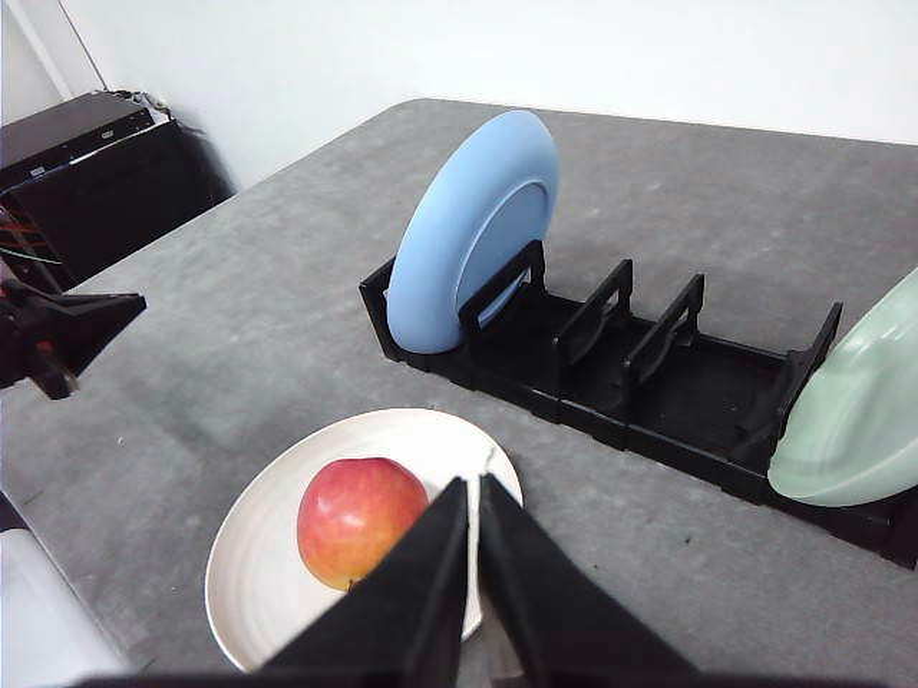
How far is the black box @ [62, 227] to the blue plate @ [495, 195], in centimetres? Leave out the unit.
150.1
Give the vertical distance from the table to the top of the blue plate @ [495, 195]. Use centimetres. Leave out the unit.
18.5
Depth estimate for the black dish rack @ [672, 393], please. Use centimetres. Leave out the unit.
46.0
